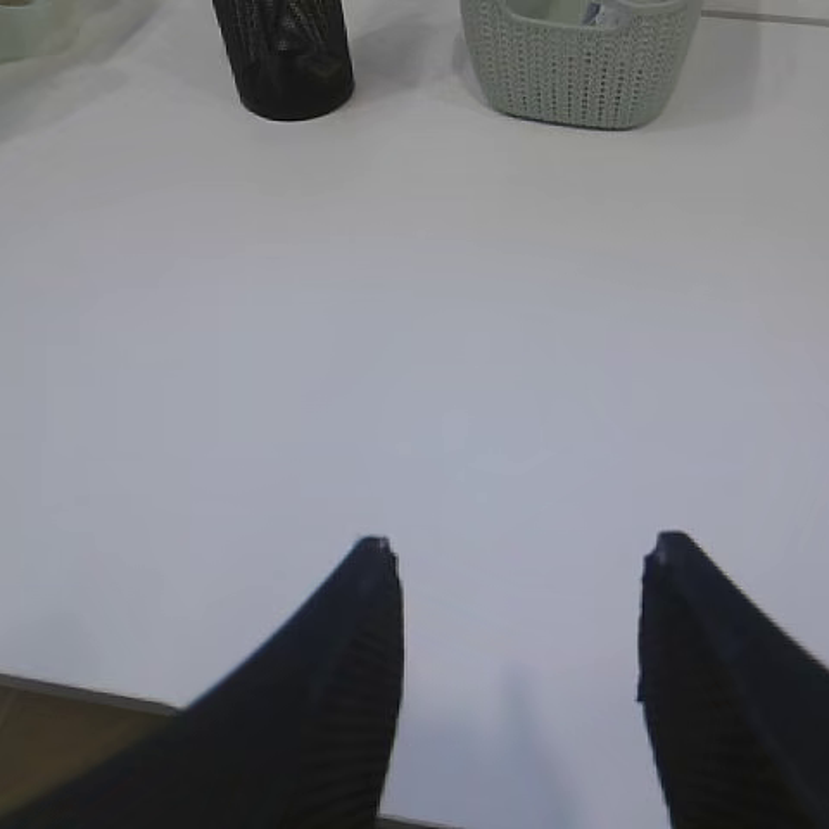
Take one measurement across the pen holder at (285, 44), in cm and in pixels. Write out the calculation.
True size ≈ 7.7 cm
Opposite edges: (230, 60), (349, 60)
Size in pixels = 349 − 230 = 119 px
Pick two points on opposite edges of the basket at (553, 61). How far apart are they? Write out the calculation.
True size ≈ 13.5 cm
Opposite edges: (474, 64), (681, 64)
Size in pixels = 681 − 474 = 207 px
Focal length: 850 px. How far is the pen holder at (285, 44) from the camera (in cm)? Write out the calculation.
Depth = focal length × true size ÷ size in pixels = 850 × 7.7 ÷ 119 = 55.0 cm
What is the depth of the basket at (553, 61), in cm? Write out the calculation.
Depth = focal length × true size ÷ size in pixels = 850 × 13.5 ÷ 207 = 55.4 cm
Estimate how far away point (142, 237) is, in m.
0.495
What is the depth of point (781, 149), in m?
0.553
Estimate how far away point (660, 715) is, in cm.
10.7
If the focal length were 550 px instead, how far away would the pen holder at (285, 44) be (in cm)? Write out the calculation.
Depth = focal length × true size ÷ size in pixels = 550 × 7.7 ÷ 119 = 35.6 cm
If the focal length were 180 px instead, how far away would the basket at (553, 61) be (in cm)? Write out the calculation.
Depth = focal length × true size ÷ size in pixels = 180 × 13.5 ÷ 207 = 11.7 cm
